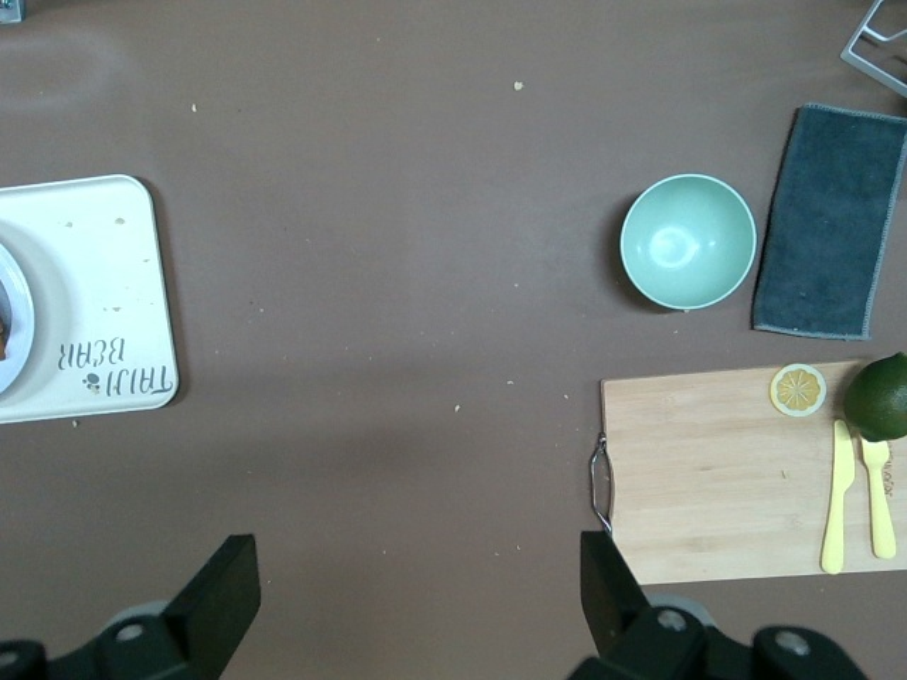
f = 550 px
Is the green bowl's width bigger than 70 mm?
Yep.
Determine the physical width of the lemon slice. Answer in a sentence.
To fit around the lemon slice, the fingers should spread 61 mm.
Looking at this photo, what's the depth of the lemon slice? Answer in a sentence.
Seen from the camera, the lemon slice lies at a depth of 589 mm.
